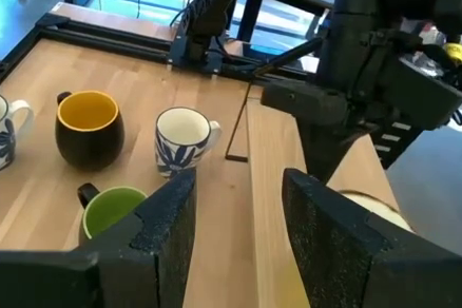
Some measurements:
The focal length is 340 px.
Question: The yellow-lined mug at pixel [84, 153] — how far ahead of the fingertips along the approach axis? [millimeters] Roughly is fine.
Answer: 369 millimeters

Question: Could you tell me how far to the left or right the yellow-lined mug at pixel [84, 153] is from the fingers? [millimeters] Roughly is fine.
Answer: left 195 millimeters

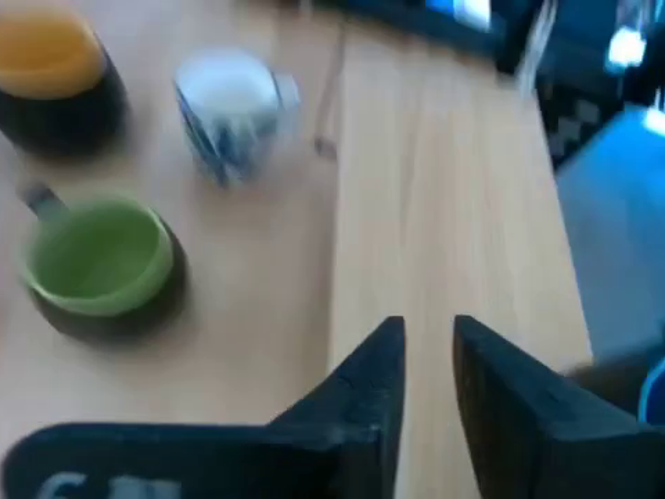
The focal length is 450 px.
Question: The yellow-lined mug at pixel [35, 56] — how far ahead of the fingertips along the approach axis? [millimeters] Roughly is fine.
Answer: 297 millimeters

Question: Could you tell me how far to the left or right the blue-patterned mug at pixel [237, 97] is from the fingers? [millimeters] Roughly is fine.
Answer: left 141 millimeters

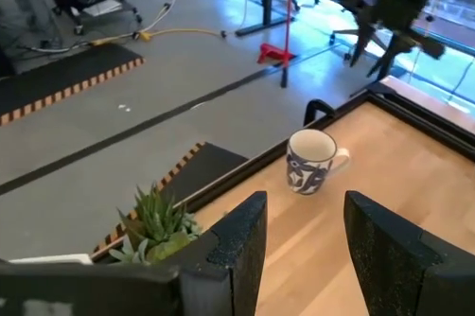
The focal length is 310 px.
Question: The mug — how far ahead of the fingertips along the approach axis? [millimeters] Roughly is fine.
Answer: 416 millimeters

Question: Could you tell me how far to the left or right the mug is from the fingers? [millimeters] Roughly is fine.
Answer: right 53 millimeters

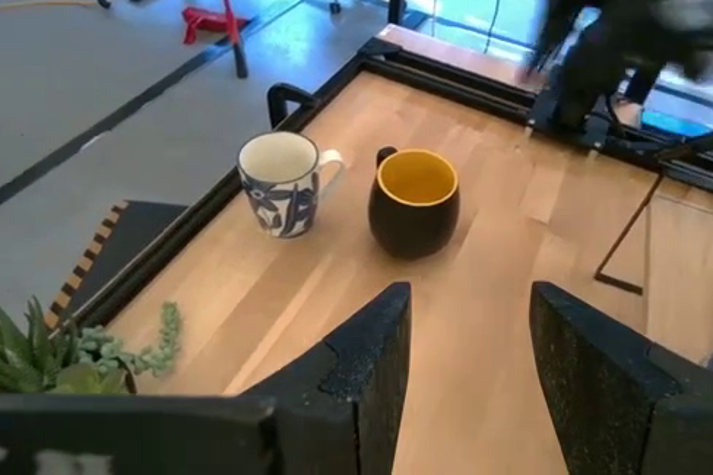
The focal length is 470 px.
Question: The spiky green plant at pixel [19, 358] — how far ahead of the fingertips along the approach axis? [millimeters] Roughly is fine.
Answer: 189 millimeters

Question: Could you tell me how far to the left or right the spiky green plant at pixel [19, 358] is from the fingers? [millimeters] Roughly is fine.
Answer: left 308 millimeters

